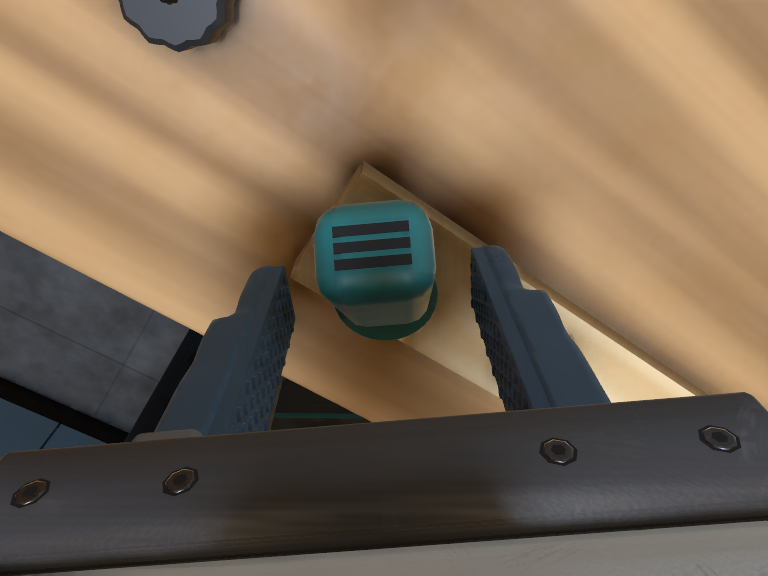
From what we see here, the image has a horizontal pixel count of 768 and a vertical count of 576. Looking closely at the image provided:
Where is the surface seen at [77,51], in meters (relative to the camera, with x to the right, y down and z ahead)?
(-0.107, -0.083, 0.184)

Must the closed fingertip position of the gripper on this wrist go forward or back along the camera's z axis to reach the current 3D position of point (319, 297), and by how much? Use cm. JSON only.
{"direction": "forward", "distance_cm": 6.8}

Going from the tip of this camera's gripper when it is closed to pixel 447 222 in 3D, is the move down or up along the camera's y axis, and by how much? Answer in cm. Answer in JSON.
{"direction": "up", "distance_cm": 2.5}

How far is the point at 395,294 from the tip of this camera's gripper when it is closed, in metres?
0.04

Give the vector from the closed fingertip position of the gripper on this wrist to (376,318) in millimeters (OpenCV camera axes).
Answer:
(-1, 10, -6)

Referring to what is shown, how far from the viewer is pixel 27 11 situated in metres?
0.18

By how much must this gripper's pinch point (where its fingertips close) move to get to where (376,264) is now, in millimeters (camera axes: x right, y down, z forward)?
(-1, -4, -42)

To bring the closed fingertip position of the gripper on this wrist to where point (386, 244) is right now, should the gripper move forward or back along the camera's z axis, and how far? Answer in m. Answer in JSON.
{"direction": "back", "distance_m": 0.041}

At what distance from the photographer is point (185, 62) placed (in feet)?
0.61

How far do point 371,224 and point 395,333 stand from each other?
75 mm

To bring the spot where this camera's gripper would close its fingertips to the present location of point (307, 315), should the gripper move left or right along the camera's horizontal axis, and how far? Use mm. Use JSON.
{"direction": "left", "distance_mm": 33}

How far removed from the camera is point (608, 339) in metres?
0.23

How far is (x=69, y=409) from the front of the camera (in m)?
1.29

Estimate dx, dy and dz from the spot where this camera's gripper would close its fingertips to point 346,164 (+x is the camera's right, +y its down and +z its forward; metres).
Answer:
(-0.013, -0.047, 0.040)

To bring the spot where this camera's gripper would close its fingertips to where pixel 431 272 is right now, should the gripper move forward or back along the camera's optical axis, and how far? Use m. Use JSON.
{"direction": "back", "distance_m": 0.038}

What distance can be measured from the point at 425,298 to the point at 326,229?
0.109 ft

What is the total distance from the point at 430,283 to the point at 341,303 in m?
0.02

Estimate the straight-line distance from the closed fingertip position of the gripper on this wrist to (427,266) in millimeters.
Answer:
41

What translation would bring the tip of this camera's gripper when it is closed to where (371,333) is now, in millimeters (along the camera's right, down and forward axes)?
(-3, 18, 27)

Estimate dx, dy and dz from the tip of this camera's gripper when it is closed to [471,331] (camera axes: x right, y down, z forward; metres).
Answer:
(0.038, 0.020, 0.058)
